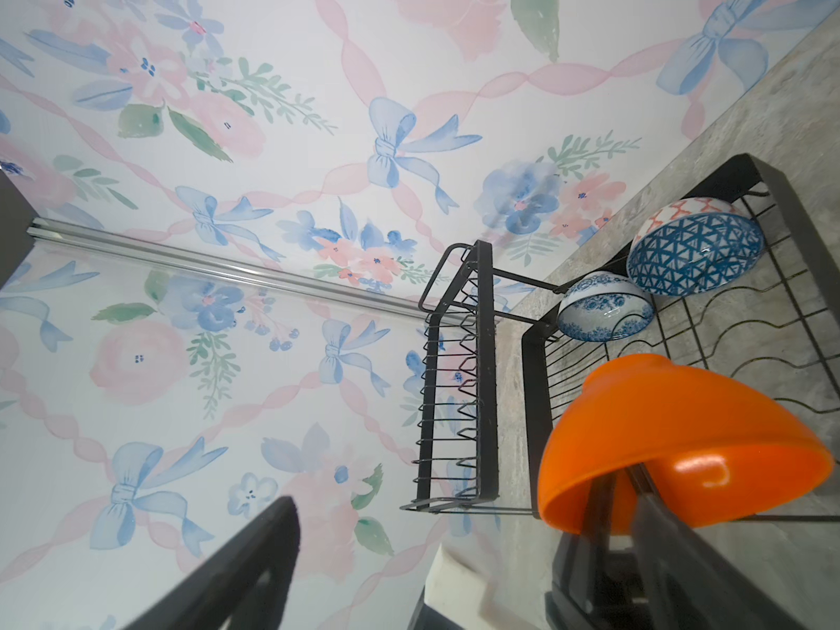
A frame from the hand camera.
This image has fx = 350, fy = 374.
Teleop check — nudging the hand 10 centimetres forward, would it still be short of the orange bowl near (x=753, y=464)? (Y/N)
N

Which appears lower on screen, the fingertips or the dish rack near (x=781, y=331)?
the fingertips

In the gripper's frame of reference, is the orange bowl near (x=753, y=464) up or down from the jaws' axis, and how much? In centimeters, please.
down by 5.0 centimetres

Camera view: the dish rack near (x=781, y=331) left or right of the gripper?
right

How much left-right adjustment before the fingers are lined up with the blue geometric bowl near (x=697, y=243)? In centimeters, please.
right by 26.4 centimetres

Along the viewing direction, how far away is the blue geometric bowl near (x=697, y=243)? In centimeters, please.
about 39.3 centimetres

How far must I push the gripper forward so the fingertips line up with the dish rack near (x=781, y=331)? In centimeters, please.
about 22.2 centimetres

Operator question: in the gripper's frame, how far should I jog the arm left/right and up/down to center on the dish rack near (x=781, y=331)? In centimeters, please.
right by 29.8 centimetres, down by 7.2 centimetres

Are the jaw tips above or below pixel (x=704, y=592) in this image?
above

